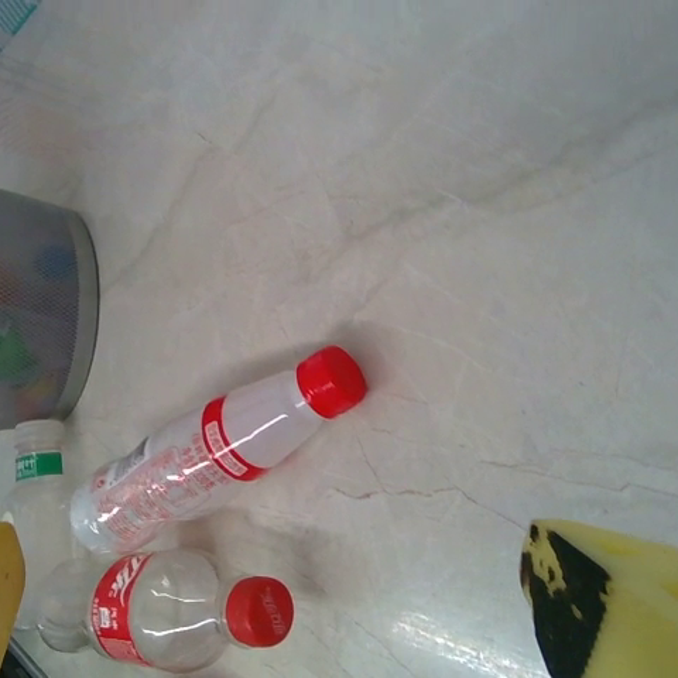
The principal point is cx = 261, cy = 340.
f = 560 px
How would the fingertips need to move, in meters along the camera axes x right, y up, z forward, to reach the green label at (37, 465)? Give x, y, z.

(-0.187, -0.068, 0.364)

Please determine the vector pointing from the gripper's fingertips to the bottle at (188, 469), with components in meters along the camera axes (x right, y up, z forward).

(-0.038, -0.030, 0.186)

